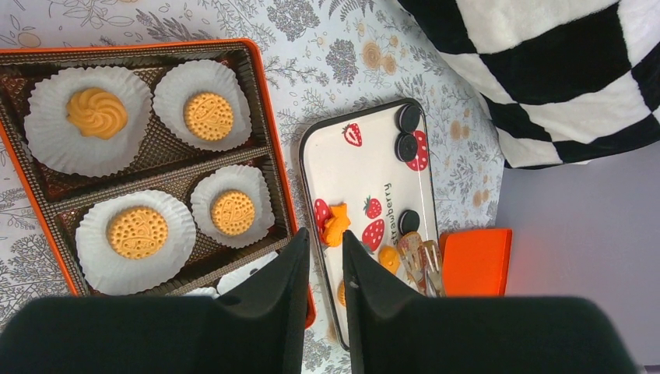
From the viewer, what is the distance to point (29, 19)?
256 mm

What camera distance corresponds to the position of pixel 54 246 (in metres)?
0.232

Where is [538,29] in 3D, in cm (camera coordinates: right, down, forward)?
(26.2, -20.4, 41.8)

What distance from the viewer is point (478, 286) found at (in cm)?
78.2

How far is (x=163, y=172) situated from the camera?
1.008ft

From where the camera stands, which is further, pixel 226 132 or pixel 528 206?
pixel 528 206

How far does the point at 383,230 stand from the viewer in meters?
0.547

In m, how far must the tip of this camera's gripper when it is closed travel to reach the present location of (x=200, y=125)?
0.235

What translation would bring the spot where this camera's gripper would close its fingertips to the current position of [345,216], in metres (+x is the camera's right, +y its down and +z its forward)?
(0.022, 0.018, 0.322)

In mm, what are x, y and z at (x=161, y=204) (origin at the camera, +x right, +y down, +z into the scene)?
(-160, 13, 313)

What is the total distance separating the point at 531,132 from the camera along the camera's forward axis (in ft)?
2.128

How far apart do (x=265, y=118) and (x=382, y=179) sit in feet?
0.815

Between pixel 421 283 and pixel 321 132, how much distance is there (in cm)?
33.6

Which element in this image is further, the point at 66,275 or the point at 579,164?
the point at 579,164

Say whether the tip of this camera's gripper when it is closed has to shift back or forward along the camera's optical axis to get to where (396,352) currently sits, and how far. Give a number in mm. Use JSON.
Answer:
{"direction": "back", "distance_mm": 107}

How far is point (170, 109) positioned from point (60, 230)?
13.4 centimetres

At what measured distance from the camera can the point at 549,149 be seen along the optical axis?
68.2 centimetres

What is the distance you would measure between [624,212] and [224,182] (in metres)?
0.806

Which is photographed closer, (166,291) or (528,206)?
(166,291)

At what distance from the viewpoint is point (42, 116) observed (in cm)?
25.3

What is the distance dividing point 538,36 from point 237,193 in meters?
0.425

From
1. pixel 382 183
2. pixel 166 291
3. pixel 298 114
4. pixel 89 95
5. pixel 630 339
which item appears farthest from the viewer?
pixel 630 339

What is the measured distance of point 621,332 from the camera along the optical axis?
685 millimetres

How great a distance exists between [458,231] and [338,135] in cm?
38.9

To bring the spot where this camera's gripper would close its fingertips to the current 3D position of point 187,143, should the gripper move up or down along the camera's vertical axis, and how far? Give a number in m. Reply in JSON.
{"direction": "up", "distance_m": 0.064}

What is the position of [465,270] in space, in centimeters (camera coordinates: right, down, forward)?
(29.5, 17.6, 73.4)

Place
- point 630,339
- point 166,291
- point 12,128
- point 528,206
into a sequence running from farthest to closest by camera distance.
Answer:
point 528,206 → point 630,339 → point 166,291 → point 12,128
